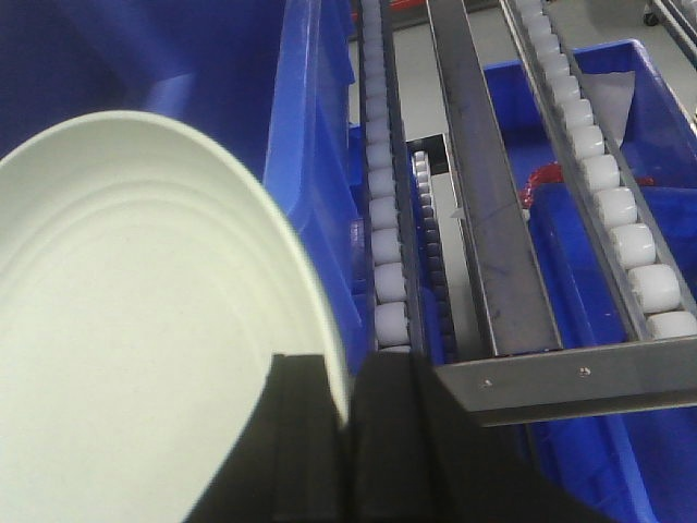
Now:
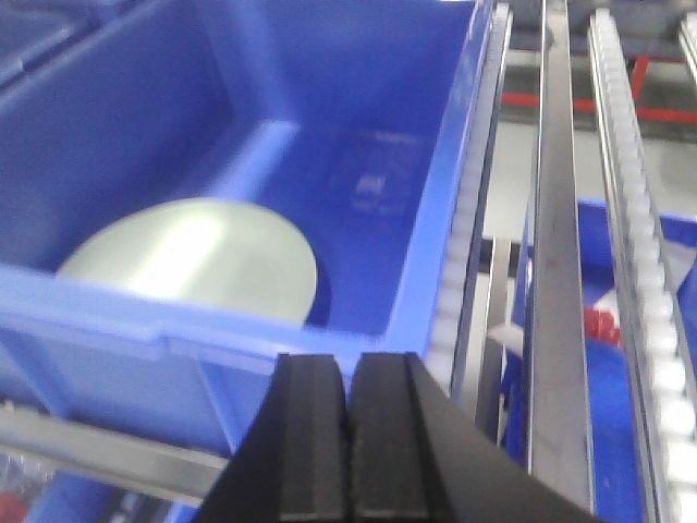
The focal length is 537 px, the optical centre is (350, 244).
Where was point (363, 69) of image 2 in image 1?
out of view
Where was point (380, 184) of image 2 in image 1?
hidden
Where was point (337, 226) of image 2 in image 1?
[256, 153]
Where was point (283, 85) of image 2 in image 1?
[159, 35]
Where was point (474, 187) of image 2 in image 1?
[379, 70]
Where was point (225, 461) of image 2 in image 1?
hidden
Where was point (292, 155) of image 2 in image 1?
[194, 103]
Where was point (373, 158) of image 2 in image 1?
[273, 77]
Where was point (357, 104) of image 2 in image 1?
[239, 28]
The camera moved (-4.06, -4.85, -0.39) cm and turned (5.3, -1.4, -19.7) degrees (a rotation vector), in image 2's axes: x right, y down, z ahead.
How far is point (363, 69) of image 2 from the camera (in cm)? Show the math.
In image 1: out of view, so can't triangulate
Depth ≈ 62.3 cm
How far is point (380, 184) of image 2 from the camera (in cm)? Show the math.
In image 1: hidden, so can't triangulate
Depth ≈ 60.5 cm
